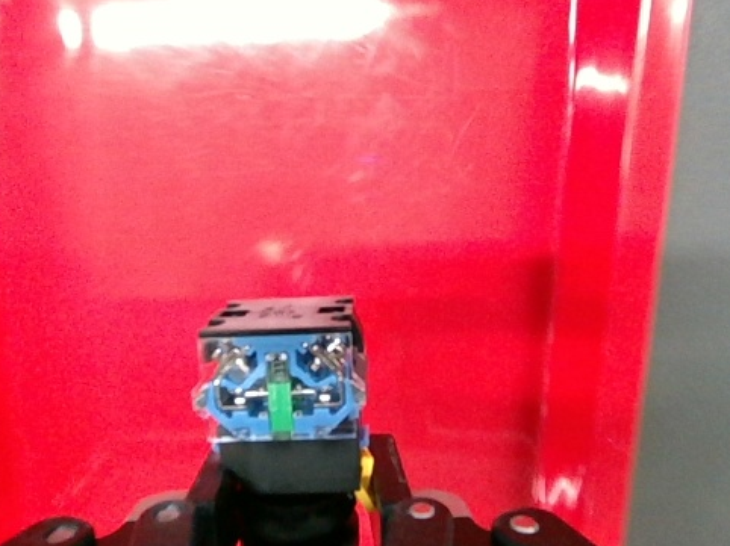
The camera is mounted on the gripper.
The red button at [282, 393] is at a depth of 5 inches.
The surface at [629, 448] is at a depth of 8 inches.
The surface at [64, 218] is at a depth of 9 inches.
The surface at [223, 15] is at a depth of 8 inches.
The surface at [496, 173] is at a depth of 8 inches.
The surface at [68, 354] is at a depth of 9 inches.
